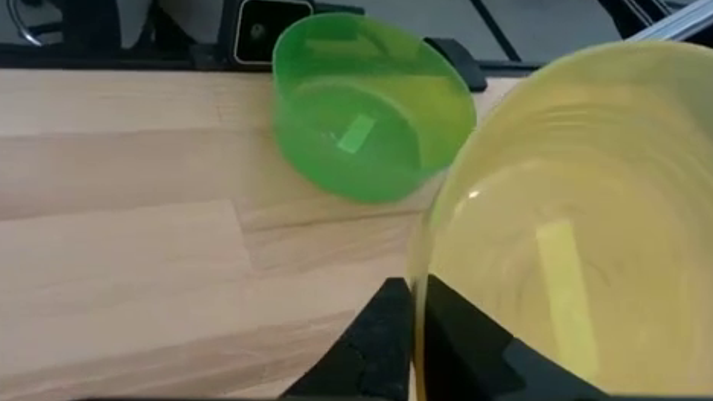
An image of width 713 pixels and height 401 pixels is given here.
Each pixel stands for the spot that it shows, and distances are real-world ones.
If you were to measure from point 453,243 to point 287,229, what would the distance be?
135 millimetres

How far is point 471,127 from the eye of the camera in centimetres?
28.4

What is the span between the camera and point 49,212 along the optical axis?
0.214 m

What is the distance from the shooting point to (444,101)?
308 mm

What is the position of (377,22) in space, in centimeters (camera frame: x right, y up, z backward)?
(1.3, 10.9, -30.5)

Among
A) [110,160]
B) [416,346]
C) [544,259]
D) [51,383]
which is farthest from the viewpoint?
[110,160]

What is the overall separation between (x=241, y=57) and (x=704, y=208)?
0.243 m

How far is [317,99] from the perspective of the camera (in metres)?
0.310

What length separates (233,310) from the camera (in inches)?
8.51

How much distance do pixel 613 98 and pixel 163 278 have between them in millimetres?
184

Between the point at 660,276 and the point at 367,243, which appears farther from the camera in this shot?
the point at 367,243

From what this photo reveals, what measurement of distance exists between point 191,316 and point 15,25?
1248 mm

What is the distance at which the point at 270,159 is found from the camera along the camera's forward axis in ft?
0.900

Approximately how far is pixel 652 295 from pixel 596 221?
0.027m

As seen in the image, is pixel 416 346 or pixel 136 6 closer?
pixel 416 346

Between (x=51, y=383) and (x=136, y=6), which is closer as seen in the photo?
(x=51, y=383)

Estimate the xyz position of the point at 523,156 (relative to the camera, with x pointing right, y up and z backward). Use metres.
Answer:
(0.045, 0.012, -0.134)

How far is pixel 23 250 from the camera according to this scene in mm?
201

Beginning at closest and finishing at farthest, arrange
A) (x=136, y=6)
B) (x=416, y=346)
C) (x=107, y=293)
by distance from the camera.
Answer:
(x=416, y=346), (x=107, y=293), (x=136, y=6)

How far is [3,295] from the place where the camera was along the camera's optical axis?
188 millimetres

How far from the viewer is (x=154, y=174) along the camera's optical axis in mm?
243

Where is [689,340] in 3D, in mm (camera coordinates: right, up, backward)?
(94, -40, -137)

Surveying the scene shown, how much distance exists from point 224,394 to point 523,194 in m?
0.139
